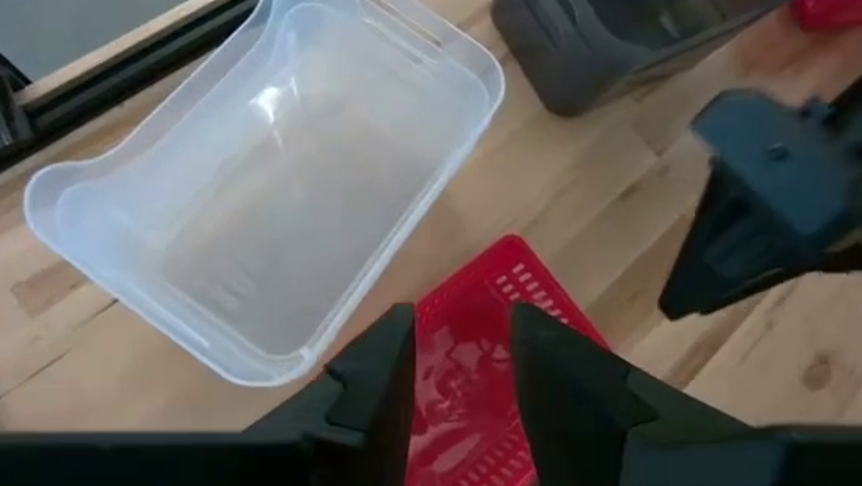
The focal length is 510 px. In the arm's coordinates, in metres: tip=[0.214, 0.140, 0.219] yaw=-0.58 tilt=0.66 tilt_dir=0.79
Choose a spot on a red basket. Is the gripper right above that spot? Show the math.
Red basket: at (471, 474)
Spot straight below the gripper: (384, 373)
Offset right in the picture ≈ 0.057 m
Offset up in the picture ≈ -0.061 m
Picture right, in the arm's axes = (cos(yaw), sin(yaw)) = (cos(-0.58), sin(-0.58)) = (0.836, -0.548)
Picture up, in the arm's axes = (-sin(yaw), cos(yaw)) = (0.548, 0.836)
Move = offset right × picture right + offset up × picture up = 0.057 × (0.836, -0.548) + (-0.061) × (0.548, 0.836) = (0.014, -0.082) m
New position = tip + move = (0.214, 0.140) + (0.014, -0.082) = (0.228, 0.058) m
Length of the move = √(0.014² + (-0.082)²) = 0.083 m
Lined up (within 0.02 m)? 0.083 ≥ 0.02, so no
